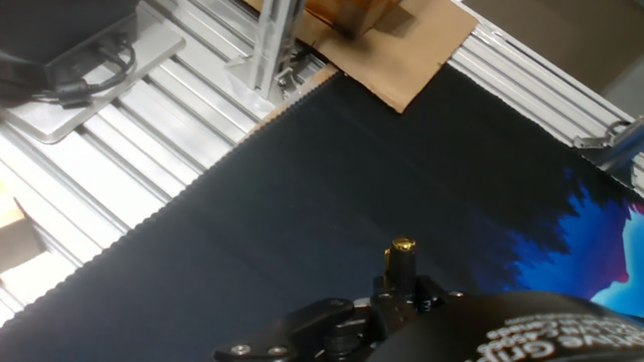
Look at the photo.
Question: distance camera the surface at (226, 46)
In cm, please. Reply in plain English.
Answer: Seen from the camera, the surface at (226, 46) lies at a depth of 55.1 centimeters.

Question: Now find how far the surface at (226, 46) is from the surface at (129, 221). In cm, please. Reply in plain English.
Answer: From the surface at (129, 221) to the surface at (226, 46) it is 25.9 centimeters.

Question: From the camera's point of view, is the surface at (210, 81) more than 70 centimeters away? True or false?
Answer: False

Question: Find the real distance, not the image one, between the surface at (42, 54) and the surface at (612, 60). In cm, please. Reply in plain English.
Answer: The real-world distance between the surface at (42, 54) and the surface at (612, 60) is approximately 190.4 centimeters.

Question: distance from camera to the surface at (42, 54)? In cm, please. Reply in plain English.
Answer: From the lens, the surface at (42, 54) is about 39.7 centimeters away.

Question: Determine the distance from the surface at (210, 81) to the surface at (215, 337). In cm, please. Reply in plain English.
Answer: The direct distance between the surface at (210, 81) and the surface at (215, 337) works out to 28.4 centimeters.

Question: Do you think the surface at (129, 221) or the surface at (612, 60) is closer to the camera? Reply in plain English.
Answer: Of the surface at (129, 221) and the surface at (612, 60), the one in front from the camera's view is the surface at (129, 221).

